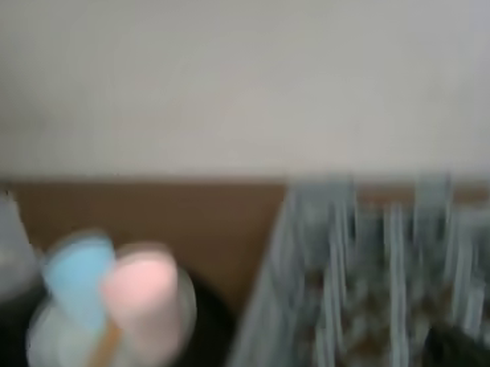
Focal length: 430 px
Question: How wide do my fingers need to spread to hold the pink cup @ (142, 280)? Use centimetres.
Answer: Best guess: 6.8 centimetres.

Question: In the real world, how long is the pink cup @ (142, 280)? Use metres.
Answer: I'd put the pink cup @ (142, 280) at 0.108 metres.

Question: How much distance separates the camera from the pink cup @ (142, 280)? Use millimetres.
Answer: The pink cup @ (142, 280) sits about 442 millimetres away.

